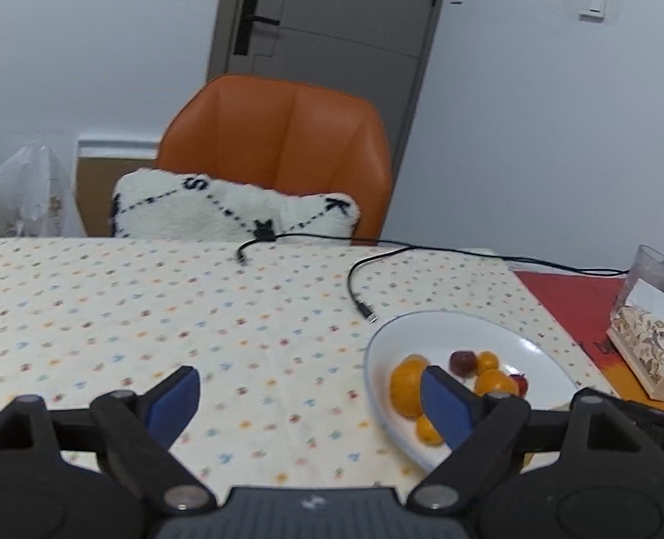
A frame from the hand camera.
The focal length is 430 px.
Between the surface at [353, 93] and the surface at [232, 284], how far is it? No need to be exact.
Roughly 141 cm
From this vantage point, how far off is the surface at [353, 93]? No need to be exact.
Roughly 162 cm
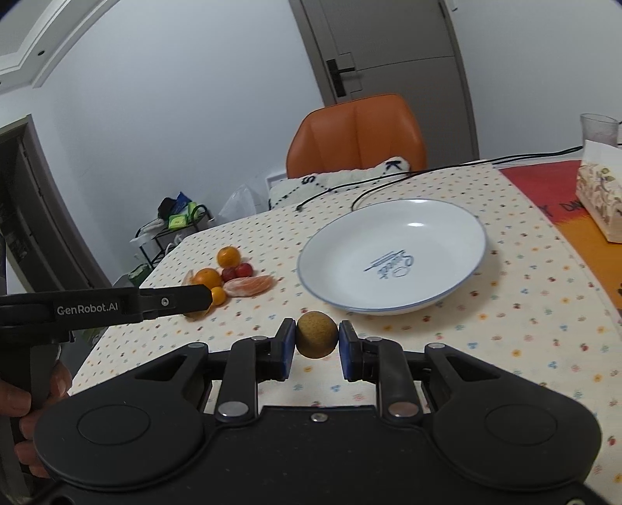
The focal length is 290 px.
Between the surface at [147, 210] and the surface at [241, 110], how far is it? No need to be exact.
Roughly 113 cm
From this vantage point, how far off is the surface at [171, 119]? No need to be exact.
Roughly 162 cm
